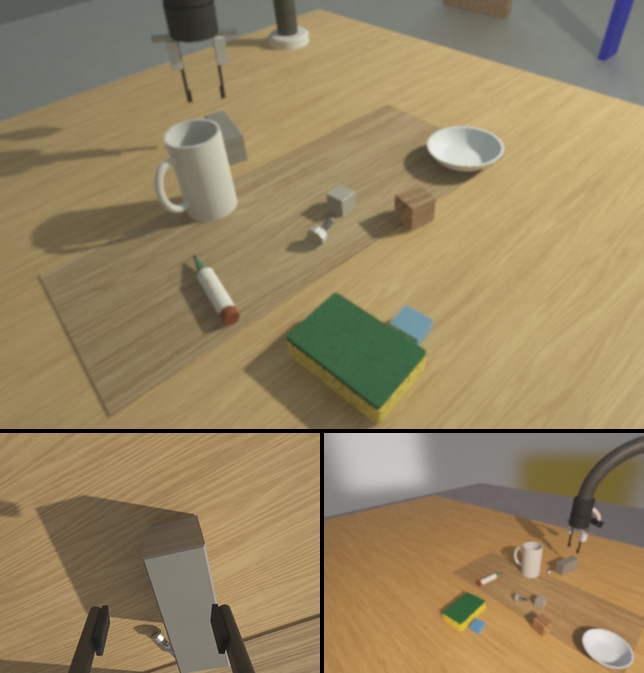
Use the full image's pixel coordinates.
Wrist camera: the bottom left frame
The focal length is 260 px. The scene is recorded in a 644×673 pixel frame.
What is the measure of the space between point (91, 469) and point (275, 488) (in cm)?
11.5

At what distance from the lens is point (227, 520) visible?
17.2 centimetres

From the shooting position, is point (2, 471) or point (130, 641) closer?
point (2, 471)

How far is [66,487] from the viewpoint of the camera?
16.7cm

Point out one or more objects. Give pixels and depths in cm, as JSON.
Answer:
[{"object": "block", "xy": [184, 592], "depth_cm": 14.1}, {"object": "bolt", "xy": [160, 638], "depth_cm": 20.6}]

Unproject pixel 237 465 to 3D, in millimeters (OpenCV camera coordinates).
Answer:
(47, -53, 156)

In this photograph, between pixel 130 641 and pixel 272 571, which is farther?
pixel 130 641

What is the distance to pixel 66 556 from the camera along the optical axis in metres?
0.189

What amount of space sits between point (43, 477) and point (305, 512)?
16.9 centimetres

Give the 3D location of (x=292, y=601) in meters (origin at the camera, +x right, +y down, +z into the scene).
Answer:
(0.101, 0.037, 0.198)

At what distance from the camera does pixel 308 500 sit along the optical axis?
0.537ft

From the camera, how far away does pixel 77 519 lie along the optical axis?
17.6 cm

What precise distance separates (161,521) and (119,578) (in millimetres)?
55

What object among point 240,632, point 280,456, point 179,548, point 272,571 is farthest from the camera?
point 240,632

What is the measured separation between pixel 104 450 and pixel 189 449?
51 mm

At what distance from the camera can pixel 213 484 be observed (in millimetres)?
162

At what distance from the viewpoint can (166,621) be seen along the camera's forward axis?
5.92 inches

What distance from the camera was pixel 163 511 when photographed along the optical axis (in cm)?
17.1
